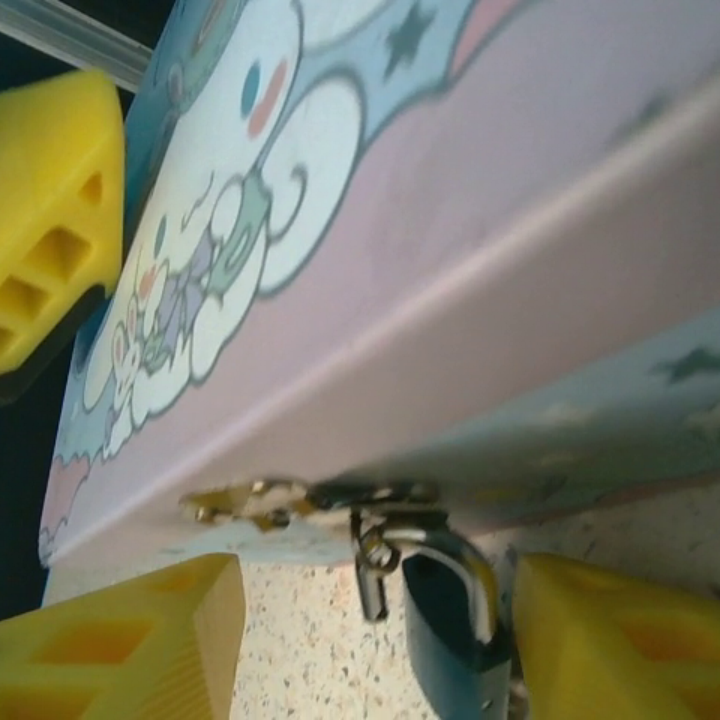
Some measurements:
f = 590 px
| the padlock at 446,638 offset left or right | 1.0 cm to the right |
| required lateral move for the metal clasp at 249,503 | left |
